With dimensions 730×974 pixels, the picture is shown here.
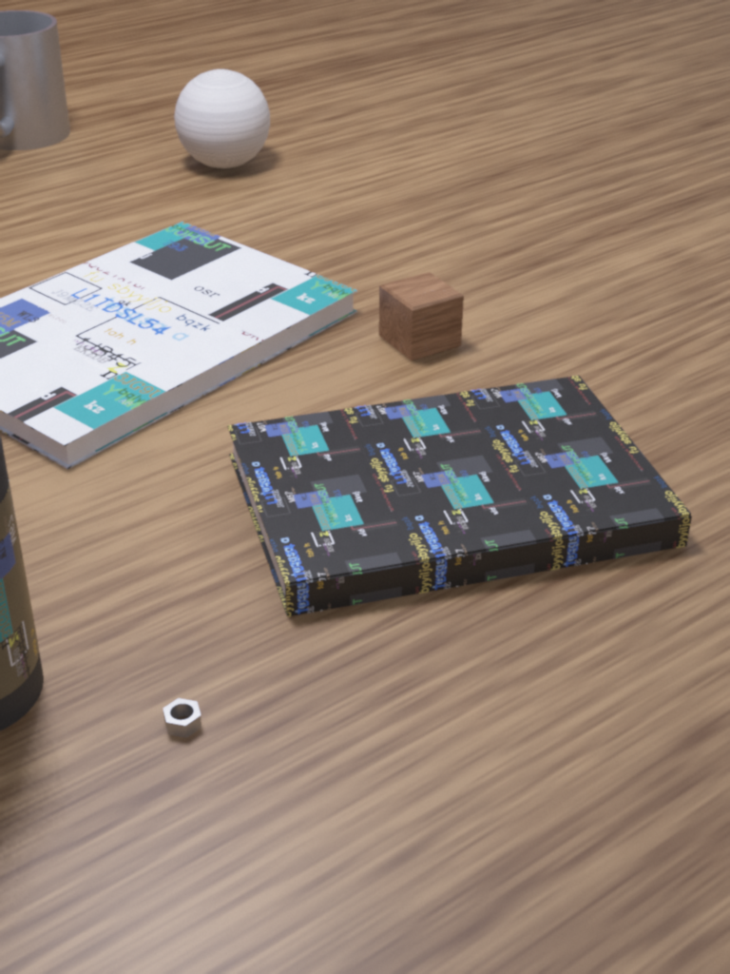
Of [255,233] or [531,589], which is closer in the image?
[531,589]

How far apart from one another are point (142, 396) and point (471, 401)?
16.5 cm

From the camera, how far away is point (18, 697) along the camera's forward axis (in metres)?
0.505

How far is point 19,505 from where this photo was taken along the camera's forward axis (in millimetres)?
623

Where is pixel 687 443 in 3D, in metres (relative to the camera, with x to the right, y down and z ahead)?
(0.160, -0.021, 0.669)

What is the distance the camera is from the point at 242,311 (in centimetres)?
75.1

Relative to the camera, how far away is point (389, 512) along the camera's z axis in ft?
1.937

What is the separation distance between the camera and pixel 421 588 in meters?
0.571

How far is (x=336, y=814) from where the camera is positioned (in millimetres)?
472

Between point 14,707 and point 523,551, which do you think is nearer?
point 14,707

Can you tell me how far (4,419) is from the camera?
0.671 m

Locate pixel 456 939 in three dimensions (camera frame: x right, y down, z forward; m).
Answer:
(0.029, 0.145, 0.431)

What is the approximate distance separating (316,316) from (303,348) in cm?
2.3

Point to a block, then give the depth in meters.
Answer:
(420, 316), 0.720 meters

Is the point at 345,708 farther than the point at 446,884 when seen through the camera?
Yes

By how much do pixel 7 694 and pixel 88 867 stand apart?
79 mm

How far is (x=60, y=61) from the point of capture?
981mm

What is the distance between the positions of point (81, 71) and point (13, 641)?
2.513 ft
